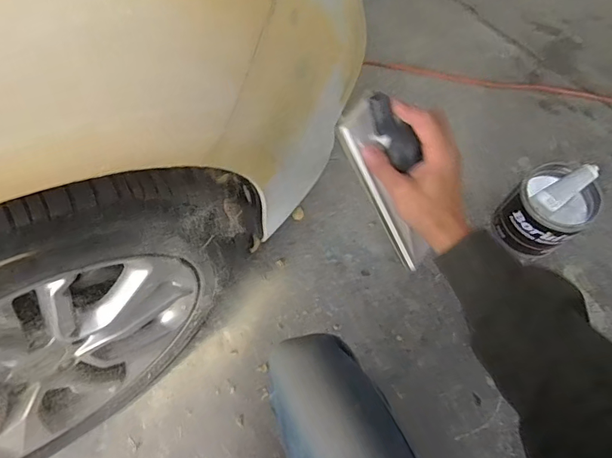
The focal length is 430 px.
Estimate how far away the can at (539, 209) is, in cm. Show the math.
Edge pixels: (498, 236), (599, 168)
Physical size ≈ 26.2 cm
Size in pixels = √((599 - 498)² + (236 - 168)²) = 122 px
Distance = focal length × physical size / size in pixels = 430 × 26.2 / 122 = 92.3 cm
